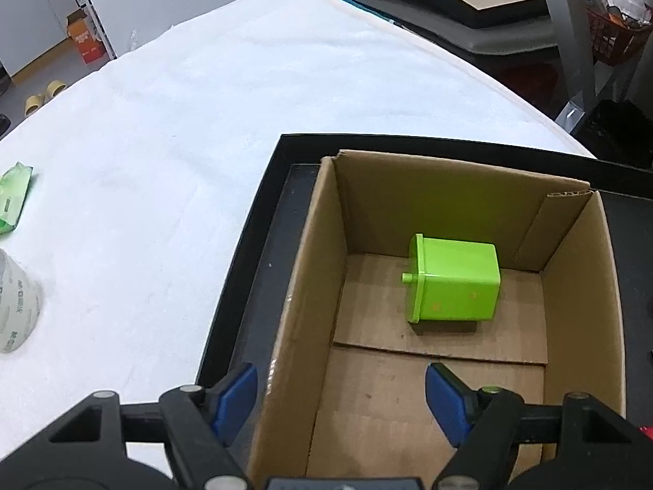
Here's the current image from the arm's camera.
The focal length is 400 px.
Operator: Find a cardboard box and give the pixel.
Robot: x=293, y=293
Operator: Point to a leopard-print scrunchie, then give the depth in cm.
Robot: The camera can't see the leopard-print scrunchie from here.
